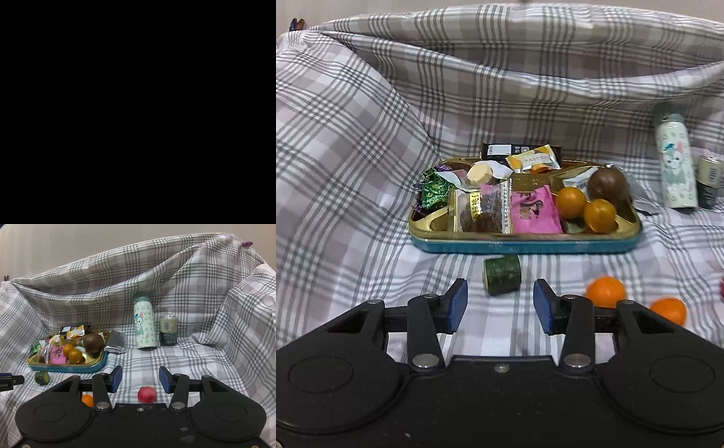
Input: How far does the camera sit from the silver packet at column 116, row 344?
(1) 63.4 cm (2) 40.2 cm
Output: (2) 40.2 cm
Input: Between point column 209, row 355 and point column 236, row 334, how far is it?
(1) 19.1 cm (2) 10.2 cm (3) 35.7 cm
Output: (2) 10.2 cm
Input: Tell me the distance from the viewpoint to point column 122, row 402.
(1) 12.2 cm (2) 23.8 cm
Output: (2) 23.8 cm
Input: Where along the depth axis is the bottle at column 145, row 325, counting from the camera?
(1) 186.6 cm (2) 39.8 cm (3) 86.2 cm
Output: (2) 39.8 cm
